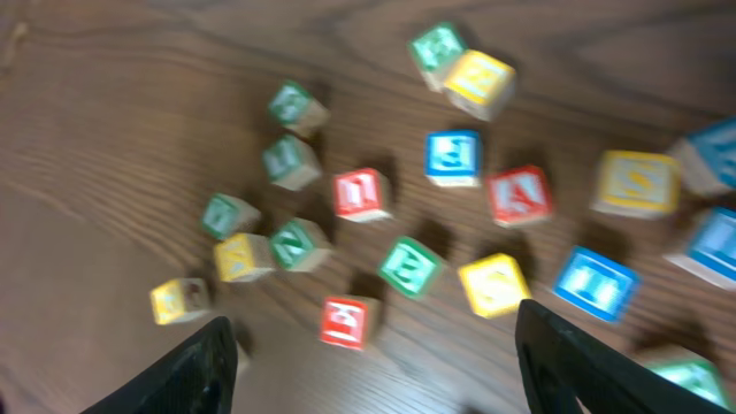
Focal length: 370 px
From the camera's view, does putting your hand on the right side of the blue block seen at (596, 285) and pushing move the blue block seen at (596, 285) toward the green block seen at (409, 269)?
Yes
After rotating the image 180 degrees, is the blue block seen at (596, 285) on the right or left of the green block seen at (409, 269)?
Left
